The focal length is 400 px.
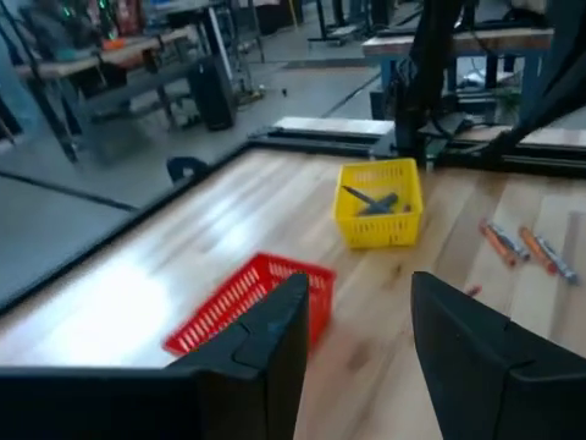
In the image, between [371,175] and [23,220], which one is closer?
[371,175]

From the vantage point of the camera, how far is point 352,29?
19.400 ft

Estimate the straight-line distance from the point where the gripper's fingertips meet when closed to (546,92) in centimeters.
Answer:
21.5

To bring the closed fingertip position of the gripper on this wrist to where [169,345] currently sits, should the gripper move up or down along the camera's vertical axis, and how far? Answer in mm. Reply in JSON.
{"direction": "down", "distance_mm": 97}

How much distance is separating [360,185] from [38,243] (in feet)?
8.847

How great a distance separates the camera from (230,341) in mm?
67

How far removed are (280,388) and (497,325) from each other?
0.133 ft

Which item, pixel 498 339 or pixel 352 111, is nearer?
pixel 498 339

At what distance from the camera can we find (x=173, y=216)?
71.5cm

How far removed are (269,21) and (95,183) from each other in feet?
13.618

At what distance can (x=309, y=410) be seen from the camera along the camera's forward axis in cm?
35.2

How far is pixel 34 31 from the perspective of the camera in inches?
131.81

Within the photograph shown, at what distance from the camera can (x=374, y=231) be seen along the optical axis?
1.635 ft

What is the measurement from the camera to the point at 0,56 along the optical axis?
4254 millimetres

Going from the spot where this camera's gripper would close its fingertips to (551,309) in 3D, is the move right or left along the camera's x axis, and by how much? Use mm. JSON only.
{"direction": "right", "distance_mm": 241}

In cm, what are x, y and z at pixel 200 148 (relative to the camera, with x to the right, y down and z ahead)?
(-80.6, -63.2, 359.1)

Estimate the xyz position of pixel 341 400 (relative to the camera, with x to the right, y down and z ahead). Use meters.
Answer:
(0.044, 0.163, 0.352)

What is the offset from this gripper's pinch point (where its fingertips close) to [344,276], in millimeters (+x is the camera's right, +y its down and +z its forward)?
(45, 50, 380)

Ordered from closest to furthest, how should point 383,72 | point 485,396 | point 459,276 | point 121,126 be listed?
point 485,396, point 459,276, point 383,72, point 121,126

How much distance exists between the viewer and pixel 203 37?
4408 millimetres

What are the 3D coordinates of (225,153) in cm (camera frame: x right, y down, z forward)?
(-14.5, -14.5, 88.0)

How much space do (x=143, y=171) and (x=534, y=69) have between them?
2.915 meters

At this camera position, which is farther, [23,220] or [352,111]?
[352,111]

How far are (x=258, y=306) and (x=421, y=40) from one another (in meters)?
0.594

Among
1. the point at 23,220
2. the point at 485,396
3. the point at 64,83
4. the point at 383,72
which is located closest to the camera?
the point at 485,396

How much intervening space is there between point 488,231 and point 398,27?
1.638m

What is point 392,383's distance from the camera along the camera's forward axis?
35.3 centimetres
